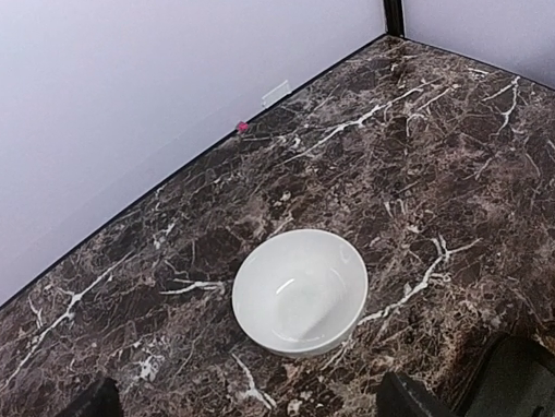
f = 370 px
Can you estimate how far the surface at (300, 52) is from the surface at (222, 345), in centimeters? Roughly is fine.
My estimate is 51 centimeters.

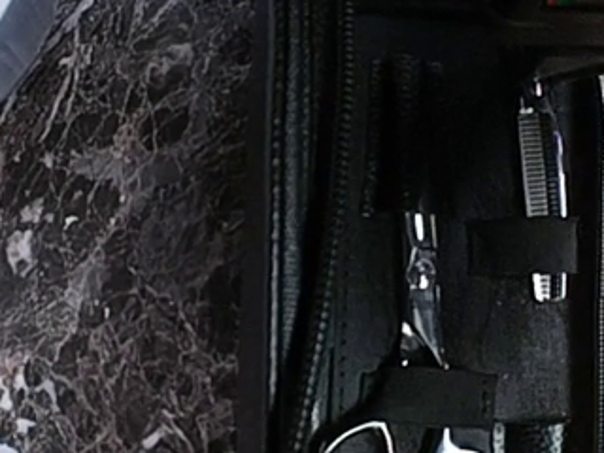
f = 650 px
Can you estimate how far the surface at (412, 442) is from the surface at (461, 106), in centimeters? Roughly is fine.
My estimate is 11 centimeters.

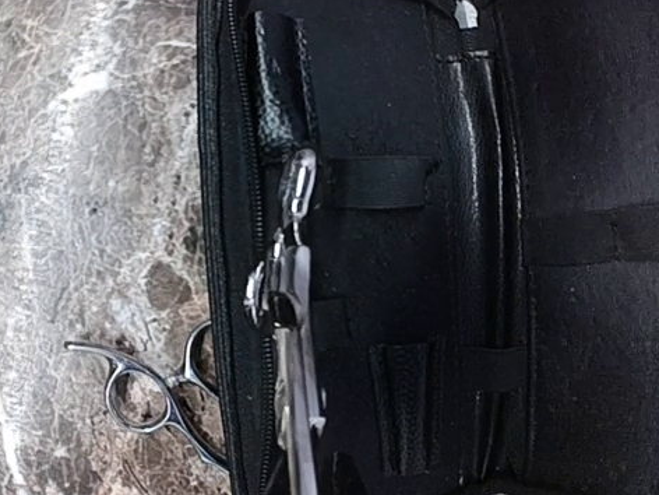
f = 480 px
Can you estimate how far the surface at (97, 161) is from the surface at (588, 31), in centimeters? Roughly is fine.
My estimate is 18 centimeters.

